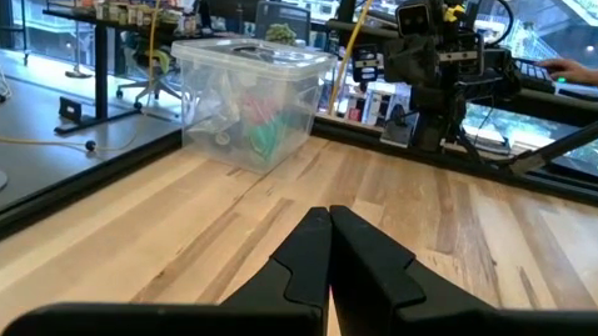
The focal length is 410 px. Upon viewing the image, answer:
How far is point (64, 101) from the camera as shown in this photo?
3.262m

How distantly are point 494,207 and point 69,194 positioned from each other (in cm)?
57.7

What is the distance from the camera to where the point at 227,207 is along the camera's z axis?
48.6 centimetres

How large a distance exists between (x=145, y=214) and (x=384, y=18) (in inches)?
39.73

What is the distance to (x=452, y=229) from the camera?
53.0cm

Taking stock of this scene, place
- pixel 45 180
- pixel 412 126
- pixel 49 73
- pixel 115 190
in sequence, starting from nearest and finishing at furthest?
pixel 115 190, pixel 412 126, pixel 45 180, pixel 49 73

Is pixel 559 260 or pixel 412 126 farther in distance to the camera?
pixel 412 126

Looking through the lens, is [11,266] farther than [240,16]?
No

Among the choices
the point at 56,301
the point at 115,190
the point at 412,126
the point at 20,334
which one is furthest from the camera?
the point at 412,126

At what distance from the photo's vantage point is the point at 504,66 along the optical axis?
2.660ft

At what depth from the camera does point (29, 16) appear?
14.198ft

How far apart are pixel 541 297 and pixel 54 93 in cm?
420.4

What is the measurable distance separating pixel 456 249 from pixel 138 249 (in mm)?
353

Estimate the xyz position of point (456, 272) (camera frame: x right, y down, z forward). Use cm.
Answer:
(16.6, 11.1, 43.9)

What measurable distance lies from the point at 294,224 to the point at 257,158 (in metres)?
0.145

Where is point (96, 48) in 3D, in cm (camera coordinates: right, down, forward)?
(-148.3, -88.0, 286.1)

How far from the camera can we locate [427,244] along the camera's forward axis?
485mm

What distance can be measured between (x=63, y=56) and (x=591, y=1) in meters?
5.042

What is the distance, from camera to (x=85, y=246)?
1.221 ft

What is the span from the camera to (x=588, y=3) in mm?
3059

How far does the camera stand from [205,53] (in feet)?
1.735

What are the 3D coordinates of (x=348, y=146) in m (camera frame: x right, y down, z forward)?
(0.093, -0.041, 0.778)

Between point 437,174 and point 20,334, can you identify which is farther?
point 437,174
